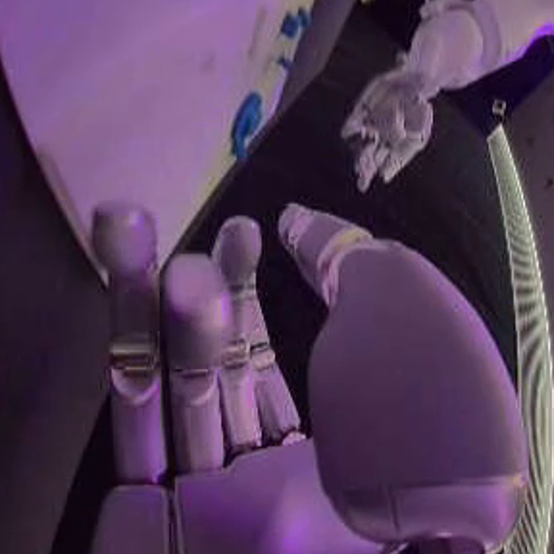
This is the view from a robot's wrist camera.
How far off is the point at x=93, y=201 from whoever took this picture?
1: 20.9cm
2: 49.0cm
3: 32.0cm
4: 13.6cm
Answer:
4
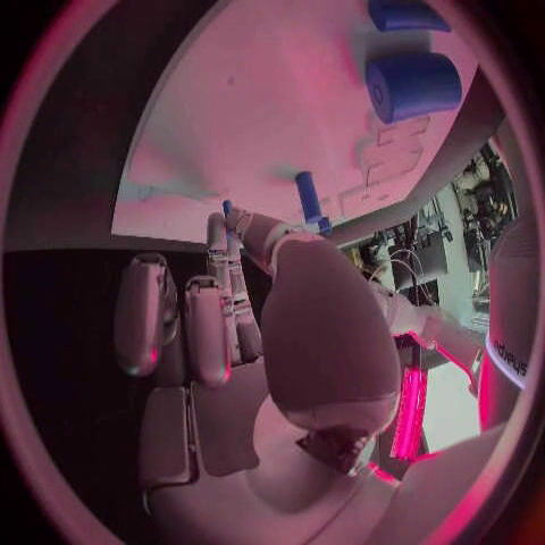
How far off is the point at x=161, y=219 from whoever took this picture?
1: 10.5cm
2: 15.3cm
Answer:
2
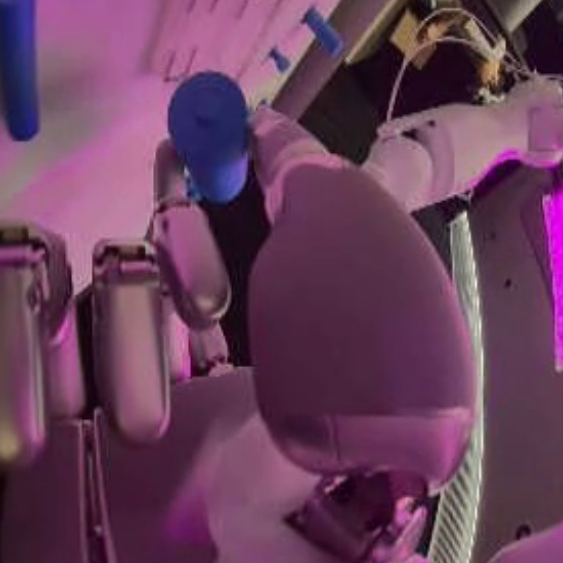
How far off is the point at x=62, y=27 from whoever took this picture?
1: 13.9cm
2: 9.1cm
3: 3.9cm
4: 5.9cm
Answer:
4
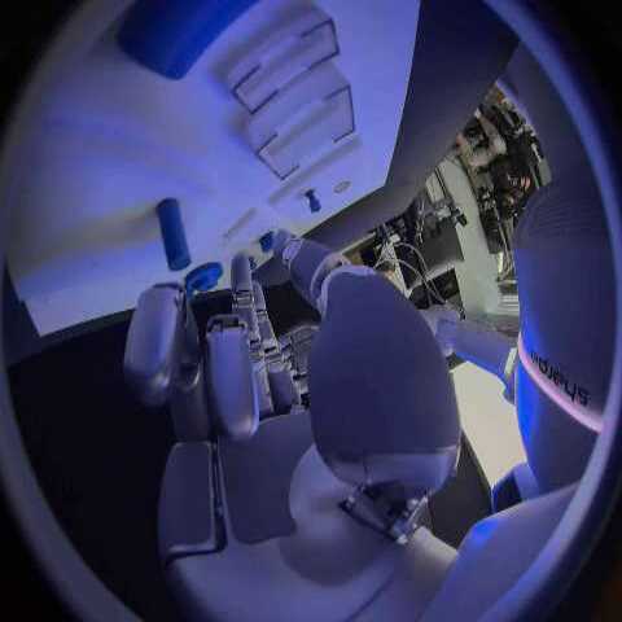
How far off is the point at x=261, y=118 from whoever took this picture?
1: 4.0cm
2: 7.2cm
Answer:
2
